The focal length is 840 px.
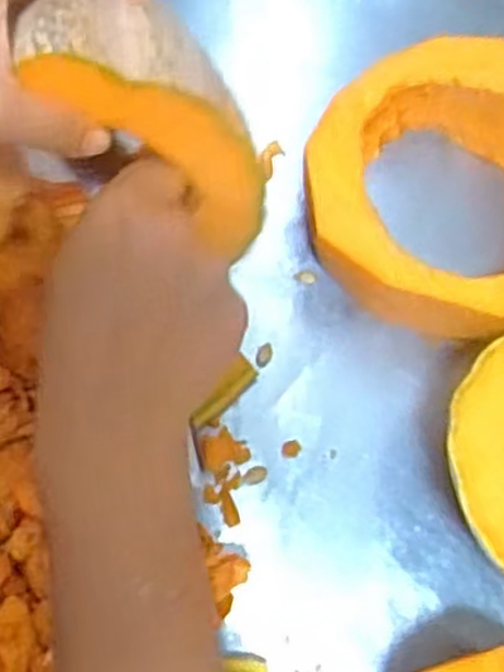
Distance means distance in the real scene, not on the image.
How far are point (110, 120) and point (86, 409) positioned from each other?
11.2cm

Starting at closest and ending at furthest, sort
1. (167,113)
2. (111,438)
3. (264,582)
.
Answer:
(111,438)
(167,113)
(264,582)

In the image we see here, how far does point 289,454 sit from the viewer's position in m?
0.424

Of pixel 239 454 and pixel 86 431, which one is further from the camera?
pixel 239 454

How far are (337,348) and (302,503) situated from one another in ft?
0.272

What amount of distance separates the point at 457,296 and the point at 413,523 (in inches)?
4.45

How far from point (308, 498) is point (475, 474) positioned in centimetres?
9.3

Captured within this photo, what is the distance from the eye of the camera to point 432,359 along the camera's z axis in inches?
17.54

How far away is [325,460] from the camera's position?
1.393 ft

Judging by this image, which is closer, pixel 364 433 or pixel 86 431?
pixel 86 431

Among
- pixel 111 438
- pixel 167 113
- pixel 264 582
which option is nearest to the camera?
pixel 111 438

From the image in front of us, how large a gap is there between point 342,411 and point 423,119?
6.73 inches

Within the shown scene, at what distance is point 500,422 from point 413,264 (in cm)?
8.3

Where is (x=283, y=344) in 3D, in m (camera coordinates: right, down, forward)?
(0.016, 0.004, 0.442)

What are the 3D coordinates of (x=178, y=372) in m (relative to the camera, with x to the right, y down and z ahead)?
(-0.026, 0.013, 0.295)

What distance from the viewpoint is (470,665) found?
0.345 metres

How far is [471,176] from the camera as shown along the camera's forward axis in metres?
0.488

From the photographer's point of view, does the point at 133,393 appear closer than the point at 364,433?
Yes

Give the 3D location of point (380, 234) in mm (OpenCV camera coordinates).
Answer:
(60, -48, 405)

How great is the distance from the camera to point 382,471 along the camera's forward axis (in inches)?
16.69

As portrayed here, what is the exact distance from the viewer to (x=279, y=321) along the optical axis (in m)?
0.445

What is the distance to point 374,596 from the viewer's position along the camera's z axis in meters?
0.407

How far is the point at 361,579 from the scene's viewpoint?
0.410 metres
